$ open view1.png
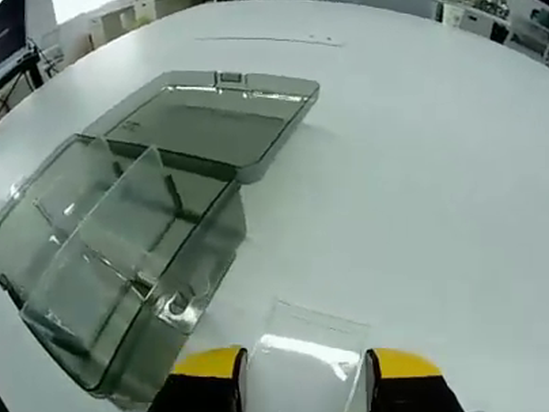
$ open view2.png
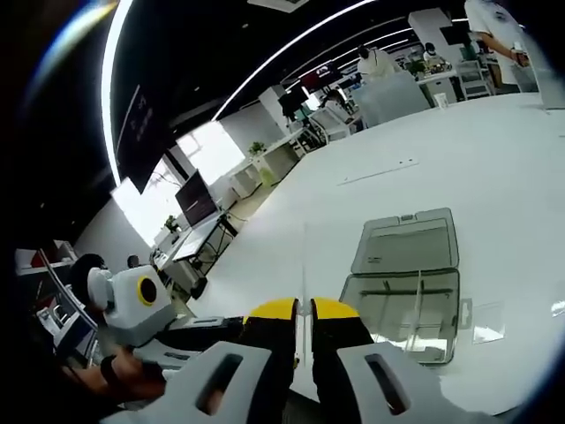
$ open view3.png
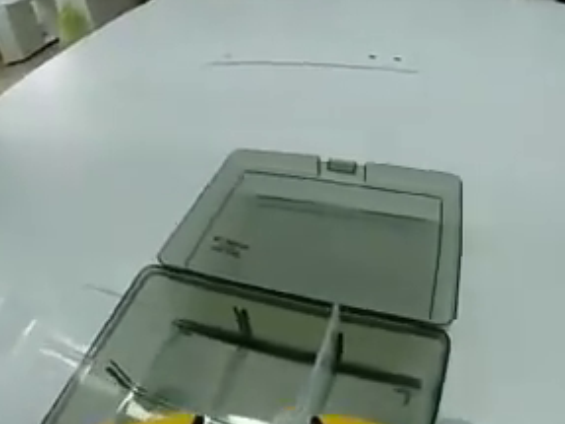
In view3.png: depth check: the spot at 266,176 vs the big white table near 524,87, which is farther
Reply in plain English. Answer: The big white table near 524,87 is more distant.
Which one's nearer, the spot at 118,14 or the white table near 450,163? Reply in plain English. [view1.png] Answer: Going with the white table near 450,163.
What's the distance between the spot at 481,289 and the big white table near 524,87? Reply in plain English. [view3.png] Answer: ~13 inches
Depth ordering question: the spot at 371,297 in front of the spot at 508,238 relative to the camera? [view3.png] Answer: yes
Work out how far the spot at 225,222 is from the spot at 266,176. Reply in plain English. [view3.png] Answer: Close to 2 inches.
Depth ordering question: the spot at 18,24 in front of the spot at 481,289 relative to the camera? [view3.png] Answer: no
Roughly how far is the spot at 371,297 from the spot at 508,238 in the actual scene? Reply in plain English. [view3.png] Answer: The distance is about 5 inches.
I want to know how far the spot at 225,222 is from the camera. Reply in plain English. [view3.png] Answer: 10 inches.
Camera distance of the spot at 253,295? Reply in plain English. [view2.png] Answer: 17 inches or so.
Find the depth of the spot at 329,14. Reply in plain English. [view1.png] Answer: Close to 25 inches.
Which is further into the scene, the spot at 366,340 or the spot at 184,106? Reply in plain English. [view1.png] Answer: It would be the spot at 184,106.
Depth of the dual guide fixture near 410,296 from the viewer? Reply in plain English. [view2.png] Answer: Estimated at 8 inches.
